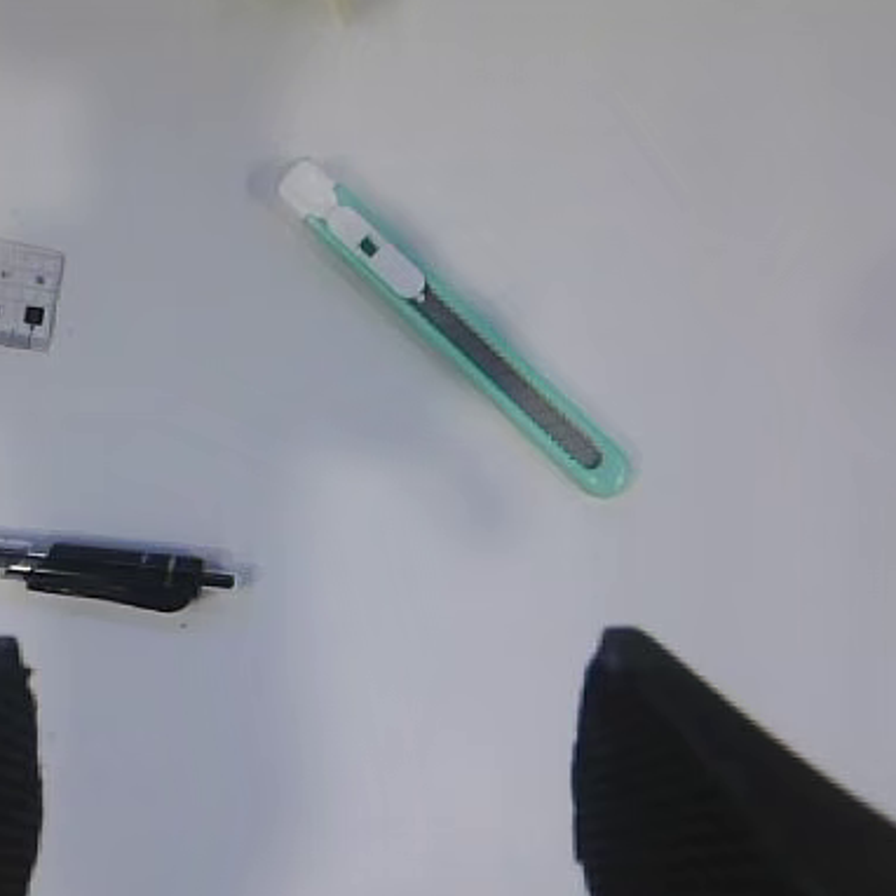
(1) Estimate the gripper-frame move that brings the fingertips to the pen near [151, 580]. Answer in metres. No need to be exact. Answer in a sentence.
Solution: Using the gripper's own axes, the move from the fingertips to the pen near [151, 580] is 0.04 m to the left, 0.10 m down and 0.17 m forward.
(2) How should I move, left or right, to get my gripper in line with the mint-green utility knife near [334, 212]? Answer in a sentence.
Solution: To reach the mint-green utility knife near [334, 212], the hand has to go right.
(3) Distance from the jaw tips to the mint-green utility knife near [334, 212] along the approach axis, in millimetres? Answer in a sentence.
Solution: Depth-wise, along the approach, the mint-green utility knife near [334, 212] lies in front of the fingers by 217 mm.
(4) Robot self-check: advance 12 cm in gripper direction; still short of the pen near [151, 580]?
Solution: yes
